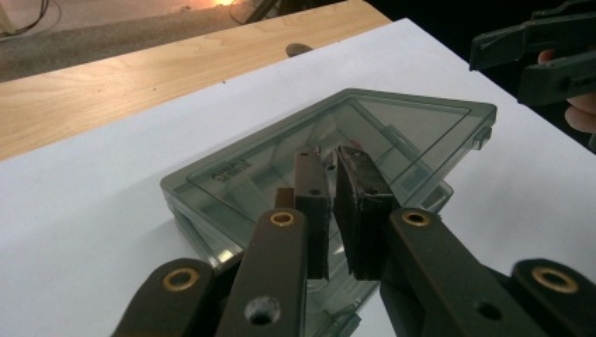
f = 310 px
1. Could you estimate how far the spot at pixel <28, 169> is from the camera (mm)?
218
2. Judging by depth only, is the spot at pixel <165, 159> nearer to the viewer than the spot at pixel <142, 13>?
yes
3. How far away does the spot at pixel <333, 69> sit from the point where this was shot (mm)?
391
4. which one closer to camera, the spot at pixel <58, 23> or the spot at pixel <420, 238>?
spot at pixel <420, 238>
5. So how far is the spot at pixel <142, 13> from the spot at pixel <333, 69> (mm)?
1406
